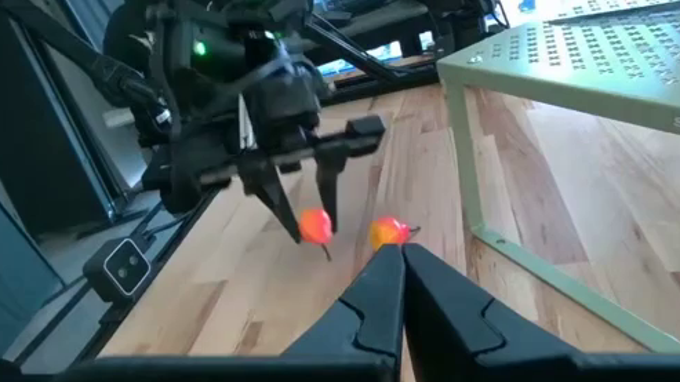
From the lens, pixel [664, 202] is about 340 mm away.
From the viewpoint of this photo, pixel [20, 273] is 1962 mm away.
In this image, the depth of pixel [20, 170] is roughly 2551 mm.
